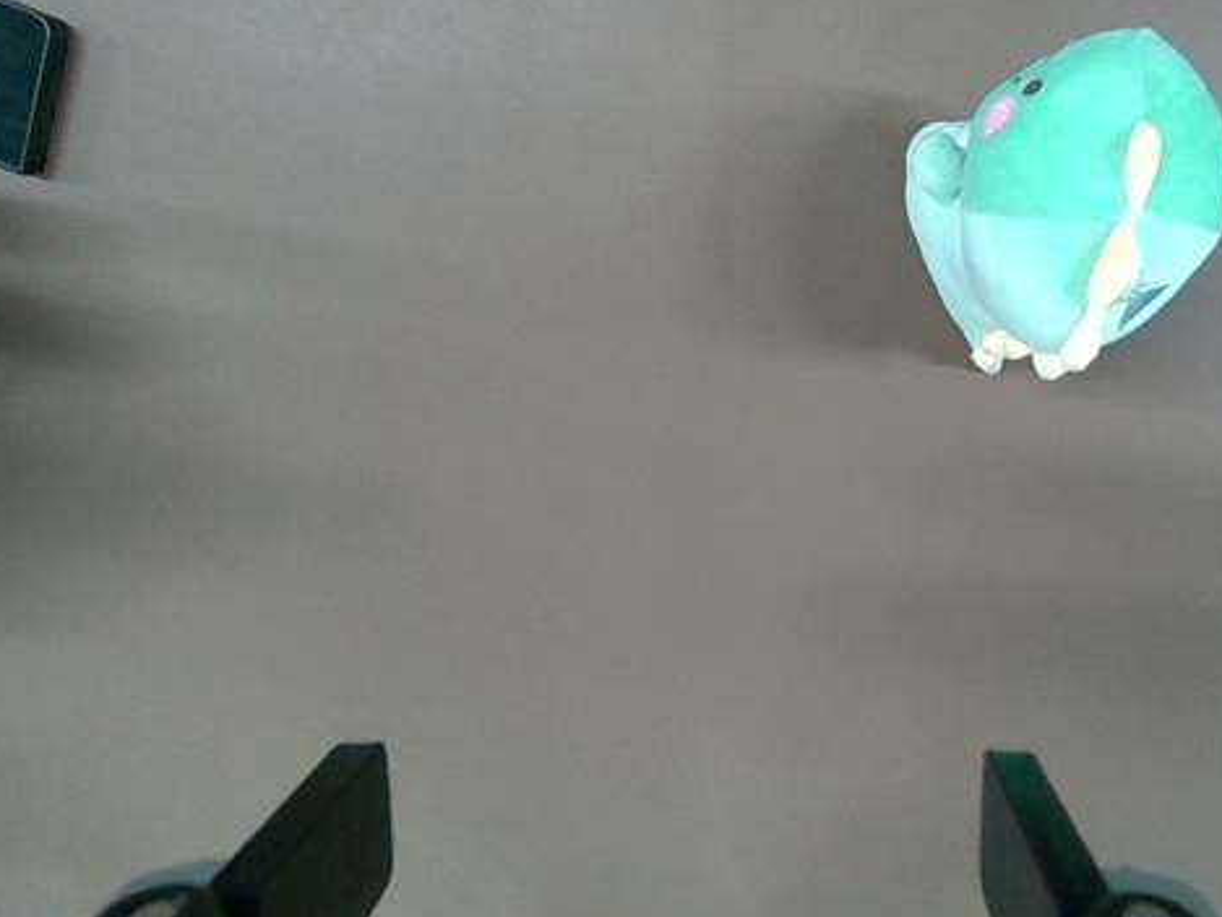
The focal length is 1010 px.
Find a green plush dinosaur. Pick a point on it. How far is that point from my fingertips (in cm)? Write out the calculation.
Where the fingertips would meet: at (695, 775), depth ≈ 16.4 cm
Green plush dinosaur: at (1064, 209), depth ≈ 37.7 cm
Ahead = object depth - fingertip depth = 37.7 - 16.4 = 21.3 cm
Right of the fingertips ≈ 12.4 cm
Down from the fingertips ≈ -13.4 cm
Distance = √(ahead² + right² + down²) = √(21.3² + 12.4² + (-13.4)²) = 28.1 cm
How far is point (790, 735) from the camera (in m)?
0.61
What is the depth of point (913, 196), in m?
0.50
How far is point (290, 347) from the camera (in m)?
0.57
